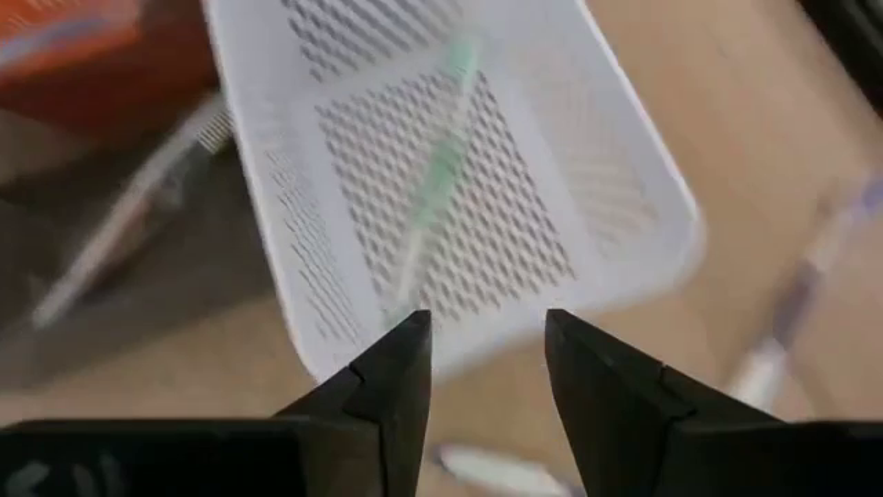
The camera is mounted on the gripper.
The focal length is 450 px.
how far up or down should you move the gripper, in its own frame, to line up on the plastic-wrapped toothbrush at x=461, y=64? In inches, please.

2.6 in up

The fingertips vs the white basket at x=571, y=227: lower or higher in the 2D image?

Lower

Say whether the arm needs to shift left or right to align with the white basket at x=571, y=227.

Right

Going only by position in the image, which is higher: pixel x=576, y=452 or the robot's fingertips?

The robot's fingertips

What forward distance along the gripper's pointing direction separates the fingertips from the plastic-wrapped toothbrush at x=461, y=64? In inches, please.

7.6 in

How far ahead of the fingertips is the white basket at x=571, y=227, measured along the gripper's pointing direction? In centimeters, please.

12.9 cm

